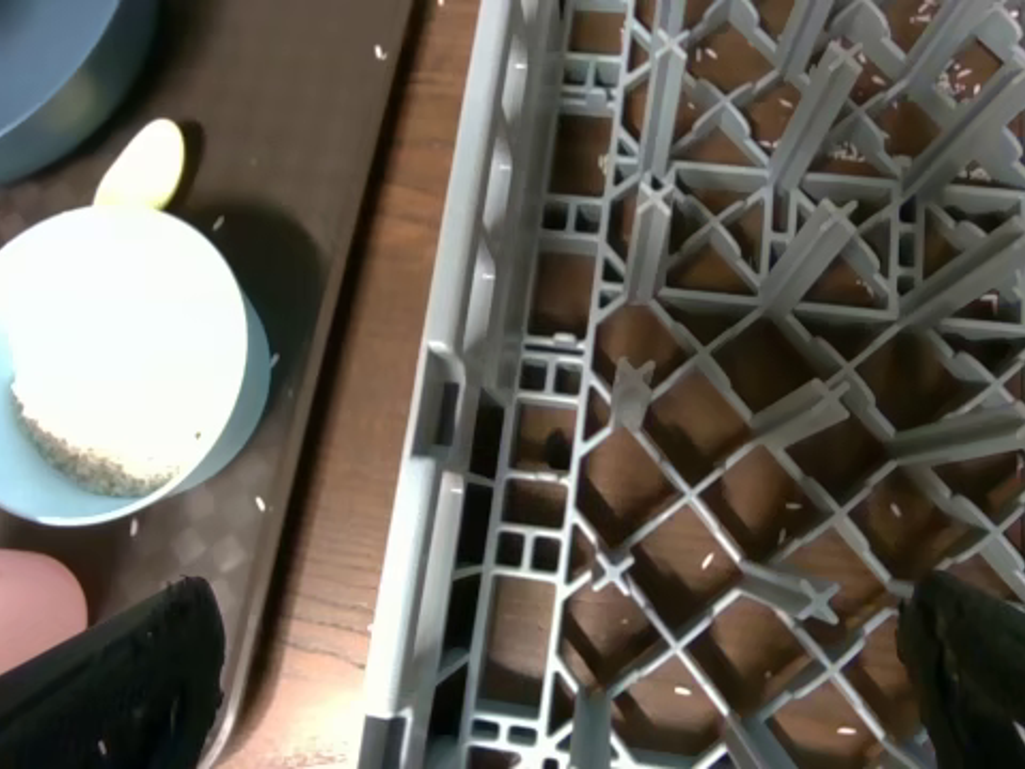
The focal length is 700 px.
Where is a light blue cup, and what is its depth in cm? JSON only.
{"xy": [112, 259], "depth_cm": 27.2}
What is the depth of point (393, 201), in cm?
30.8
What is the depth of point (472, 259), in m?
0.199
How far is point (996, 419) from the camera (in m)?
0.189
